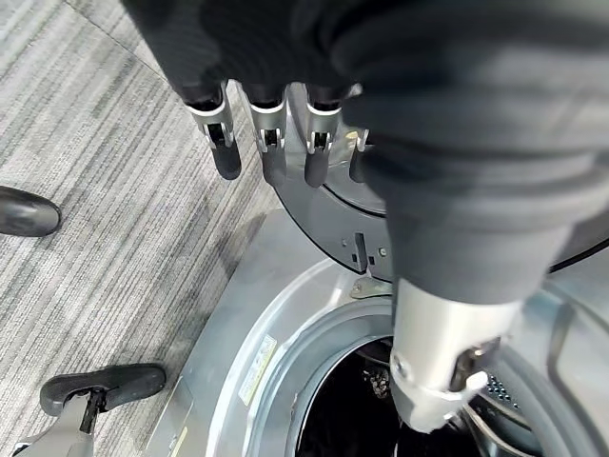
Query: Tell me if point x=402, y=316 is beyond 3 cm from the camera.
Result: Yes.
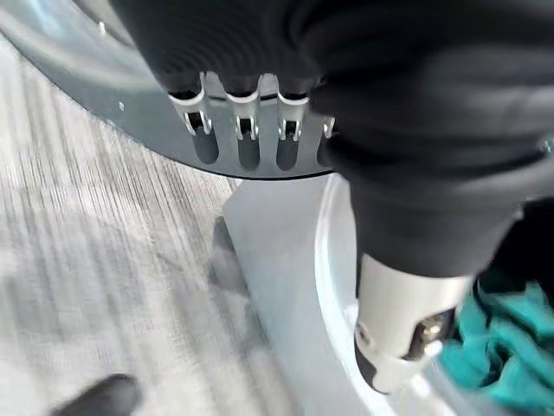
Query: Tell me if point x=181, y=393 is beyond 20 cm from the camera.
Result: Yes.
